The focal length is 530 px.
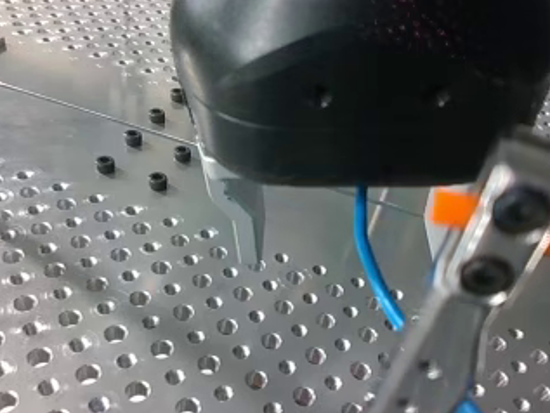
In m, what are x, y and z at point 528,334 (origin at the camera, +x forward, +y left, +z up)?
(0.249, -0.123, -0.062)

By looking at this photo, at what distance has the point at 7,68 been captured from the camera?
36.1 cm

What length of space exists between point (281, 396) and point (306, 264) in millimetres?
74

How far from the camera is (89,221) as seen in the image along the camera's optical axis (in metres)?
0.27

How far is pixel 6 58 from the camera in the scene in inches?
14.60

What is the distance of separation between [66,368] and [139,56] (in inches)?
10.42

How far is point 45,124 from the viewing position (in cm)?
32.0

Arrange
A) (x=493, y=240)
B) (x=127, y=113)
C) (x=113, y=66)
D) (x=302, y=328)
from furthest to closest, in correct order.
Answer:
(x=113, y=66) > (x=127, y=113) > (x=302, y=328) > (x=493, y=240)

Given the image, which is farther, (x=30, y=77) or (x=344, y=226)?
(x=30, y=77)

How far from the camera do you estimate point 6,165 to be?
0.29 meters

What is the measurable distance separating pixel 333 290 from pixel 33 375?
0.434ft

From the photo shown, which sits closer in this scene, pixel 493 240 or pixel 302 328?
pixel 493 240

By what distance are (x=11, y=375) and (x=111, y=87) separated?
21.8cm

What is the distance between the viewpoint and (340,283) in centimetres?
25.7

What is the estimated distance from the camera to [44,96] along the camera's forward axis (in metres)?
0.34

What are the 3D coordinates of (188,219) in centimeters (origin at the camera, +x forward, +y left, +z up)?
(27.7, 4.5, -0.7)

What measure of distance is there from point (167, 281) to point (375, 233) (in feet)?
0.38

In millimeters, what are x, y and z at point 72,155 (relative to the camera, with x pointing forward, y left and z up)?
(302, 112, 28)

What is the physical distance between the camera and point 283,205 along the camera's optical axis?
0.972 ft

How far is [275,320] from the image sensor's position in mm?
234

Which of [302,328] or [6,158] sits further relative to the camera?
[6,158]

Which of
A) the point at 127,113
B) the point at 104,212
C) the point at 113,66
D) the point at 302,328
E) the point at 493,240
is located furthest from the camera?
the point at 113,66
